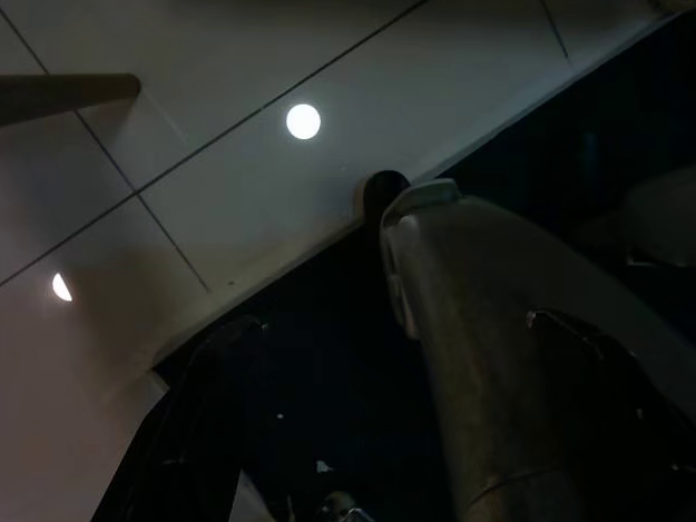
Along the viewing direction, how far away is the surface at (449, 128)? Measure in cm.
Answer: 59.1 centimeters
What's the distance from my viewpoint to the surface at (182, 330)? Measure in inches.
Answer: 25.3 inches
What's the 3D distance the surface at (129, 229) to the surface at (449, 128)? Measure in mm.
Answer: 449 millimeters
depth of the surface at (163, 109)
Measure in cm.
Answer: 58.5 centimeters
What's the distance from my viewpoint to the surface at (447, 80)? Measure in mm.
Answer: 579 millimeters
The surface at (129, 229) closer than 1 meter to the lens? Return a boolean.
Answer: True
